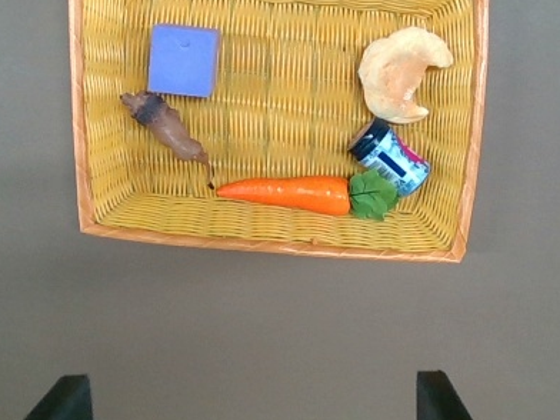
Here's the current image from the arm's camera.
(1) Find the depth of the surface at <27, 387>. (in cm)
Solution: Approximately 66.7 cm
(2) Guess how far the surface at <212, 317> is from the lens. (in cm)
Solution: Approximately 64.1 cm
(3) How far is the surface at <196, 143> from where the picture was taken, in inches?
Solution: Approximately 22.3 in
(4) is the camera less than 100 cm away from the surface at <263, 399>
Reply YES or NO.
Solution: YES
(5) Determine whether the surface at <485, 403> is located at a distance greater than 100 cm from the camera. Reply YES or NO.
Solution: NO
